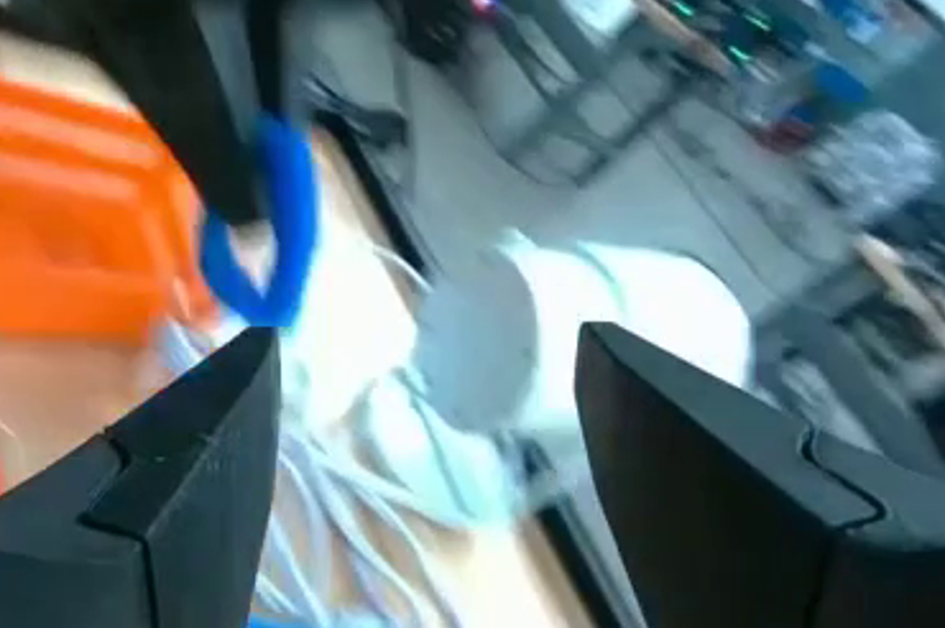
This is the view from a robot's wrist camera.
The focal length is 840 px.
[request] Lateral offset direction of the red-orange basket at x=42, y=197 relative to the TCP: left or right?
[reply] left
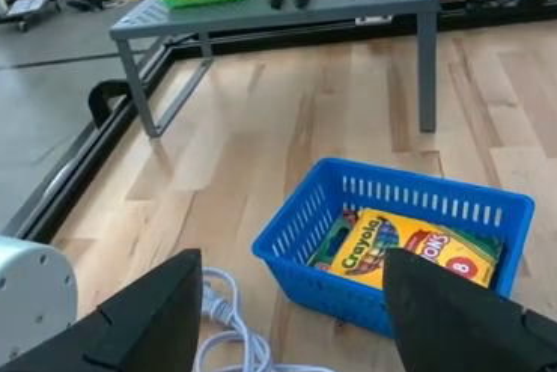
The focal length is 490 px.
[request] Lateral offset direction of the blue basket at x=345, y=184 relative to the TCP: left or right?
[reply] right
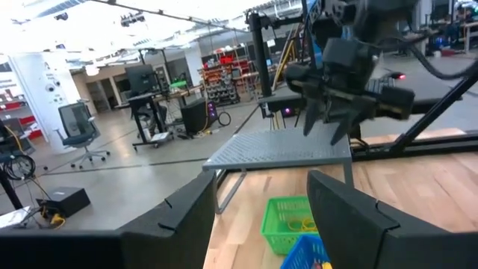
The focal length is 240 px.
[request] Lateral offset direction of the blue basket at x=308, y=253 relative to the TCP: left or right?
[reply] right
